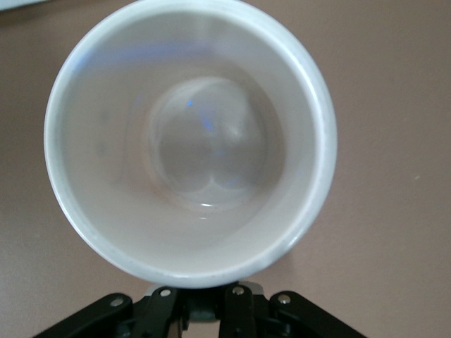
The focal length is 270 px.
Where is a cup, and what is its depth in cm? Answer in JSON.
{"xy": [190, 133], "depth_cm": 17.3}
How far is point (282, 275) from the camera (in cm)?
18.0
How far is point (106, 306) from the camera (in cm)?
10.6
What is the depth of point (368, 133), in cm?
17.2
